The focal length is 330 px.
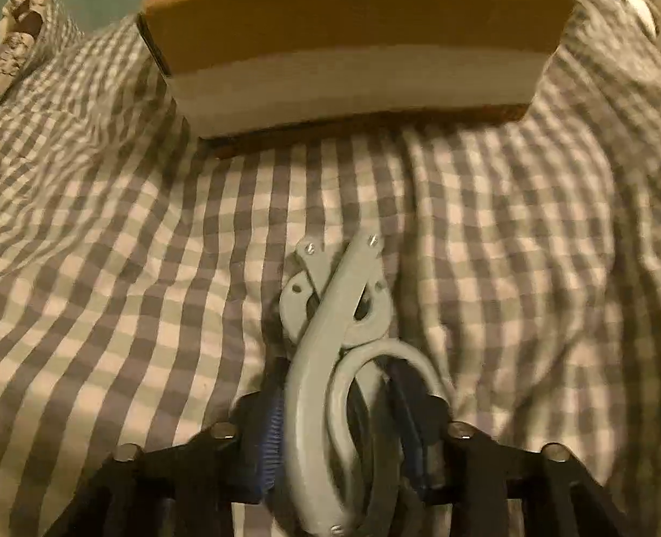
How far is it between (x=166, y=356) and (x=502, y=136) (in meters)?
0.218

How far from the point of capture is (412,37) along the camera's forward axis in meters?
0.124

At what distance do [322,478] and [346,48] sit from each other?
0.170 metres

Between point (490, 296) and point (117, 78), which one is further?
point (117, 78)

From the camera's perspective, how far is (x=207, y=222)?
0.170 m

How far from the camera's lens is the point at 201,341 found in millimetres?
124

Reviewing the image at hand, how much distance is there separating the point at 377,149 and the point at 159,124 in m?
0.151

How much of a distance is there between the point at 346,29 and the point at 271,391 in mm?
148

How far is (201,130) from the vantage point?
0.168m

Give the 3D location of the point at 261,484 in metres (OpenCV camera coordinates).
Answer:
(-0.017, 0.051, 0.066)

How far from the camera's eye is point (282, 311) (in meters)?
0.129

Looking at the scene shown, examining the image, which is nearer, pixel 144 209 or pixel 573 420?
pixel 573 420

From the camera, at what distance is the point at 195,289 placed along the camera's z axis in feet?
0.462

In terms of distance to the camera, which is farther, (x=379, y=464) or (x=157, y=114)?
(x=157, y=114)

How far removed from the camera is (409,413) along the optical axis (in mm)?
85

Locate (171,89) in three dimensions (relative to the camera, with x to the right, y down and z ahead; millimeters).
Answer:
(-81, -92, 138)

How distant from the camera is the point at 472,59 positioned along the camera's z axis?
0.449ft

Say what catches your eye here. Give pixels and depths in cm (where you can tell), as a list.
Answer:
- cardboard box (353, 45): 12.8 cm
- grey plastic folding hanger (337, 380)
